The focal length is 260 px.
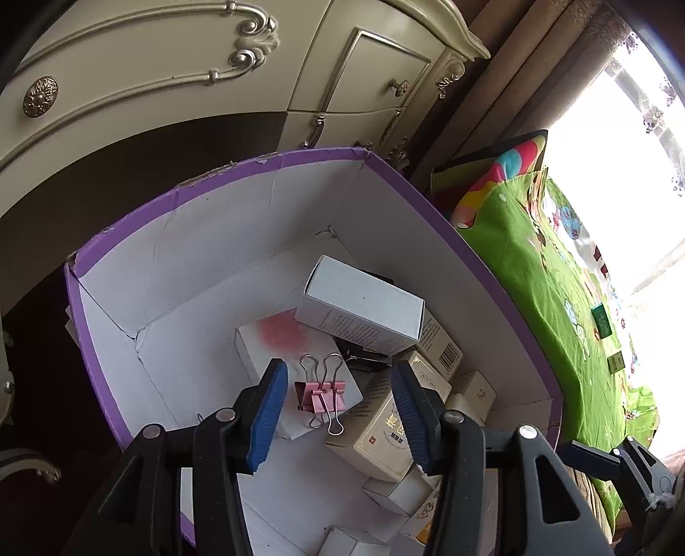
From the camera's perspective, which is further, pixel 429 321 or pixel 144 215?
pixel 429 321

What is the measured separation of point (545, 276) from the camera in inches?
7.82

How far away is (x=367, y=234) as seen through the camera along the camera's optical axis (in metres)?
0.260

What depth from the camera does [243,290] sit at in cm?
22.8

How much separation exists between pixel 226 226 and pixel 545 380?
0.989 ft

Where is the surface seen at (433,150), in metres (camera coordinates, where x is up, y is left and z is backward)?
(0.312, -0.205, -0.479)

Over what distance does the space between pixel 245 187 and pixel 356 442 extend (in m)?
0.186

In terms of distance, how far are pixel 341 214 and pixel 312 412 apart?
194 millimetres

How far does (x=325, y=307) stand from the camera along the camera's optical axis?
0.169m

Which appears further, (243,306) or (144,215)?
(243,306)

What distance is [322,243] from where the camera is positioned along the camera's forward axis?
0.285 meters

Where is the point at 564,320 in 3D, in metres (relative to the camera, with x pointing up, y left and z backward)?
(-0.031, -0.283, -0.239)

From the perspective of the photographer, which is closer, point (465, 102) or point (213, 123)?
point (213, 123)

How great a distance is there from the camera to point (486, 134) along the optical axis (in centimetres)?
40.2

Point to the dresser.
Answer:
(141, 86)

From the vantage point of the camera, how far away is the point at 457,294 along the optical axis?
0.219 m

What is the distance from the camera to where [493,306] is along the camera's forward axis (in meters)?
0.197

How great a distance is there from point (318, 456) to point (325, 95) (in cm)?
34.0

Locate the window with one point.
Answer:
(633, 141)
